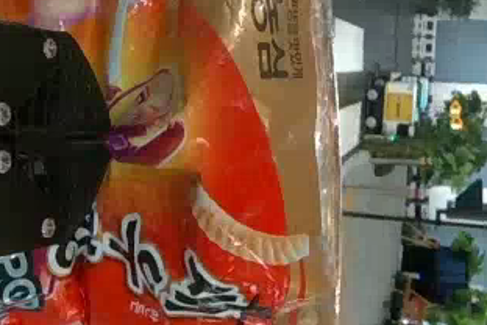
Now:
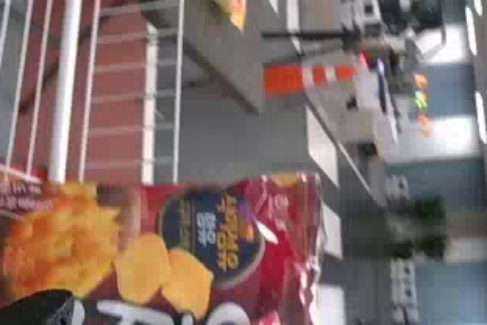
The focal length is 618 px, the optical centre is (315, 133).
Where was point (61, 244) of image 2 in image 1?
out of view
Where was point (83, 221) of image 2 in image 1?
out of view
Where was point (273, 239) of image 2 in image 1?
out of view
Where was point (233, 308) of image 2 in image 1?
out of view
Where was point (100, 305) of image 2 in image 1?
out of view
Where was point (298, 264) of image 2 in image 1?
out of view
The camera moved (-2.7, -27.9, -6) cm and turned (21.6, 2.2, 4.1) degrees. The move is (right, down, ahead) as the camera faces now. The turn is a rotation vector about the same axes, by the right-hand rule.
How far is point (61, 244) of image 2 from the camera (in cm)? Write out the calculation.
Same point in image 1: out of view, so can't triangulate
Estimated depth ≈ 35.3 cm
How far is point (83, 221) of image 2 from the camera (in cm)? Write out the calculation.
Same point in image 1: out of view, so can't triangulate
Estimated depth ≈ 36.3 cm
